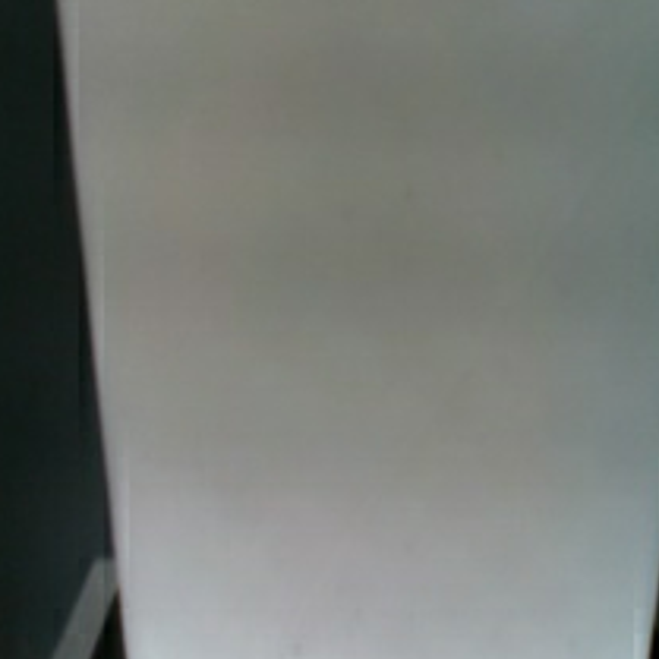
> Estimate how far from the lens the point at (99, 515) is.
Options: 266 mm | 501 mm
266 mm
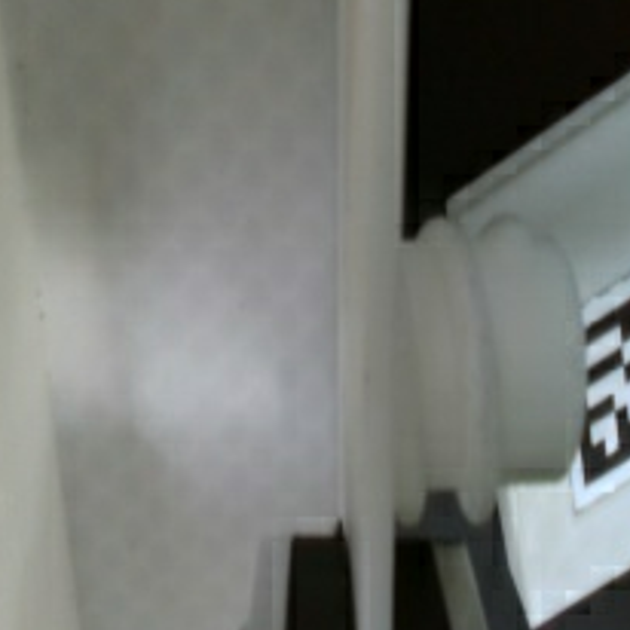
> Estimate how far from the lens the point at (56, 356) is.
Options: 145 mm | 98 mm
98 mm
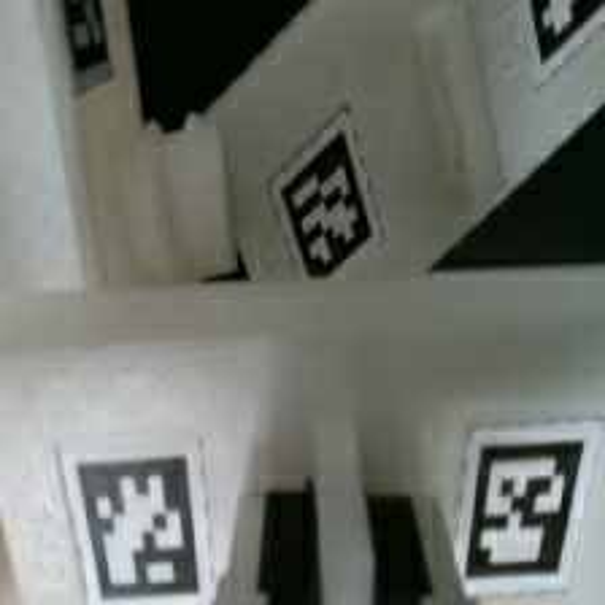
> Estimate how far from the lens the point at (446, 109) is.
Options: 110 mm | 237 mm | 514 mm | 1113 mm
110 mm
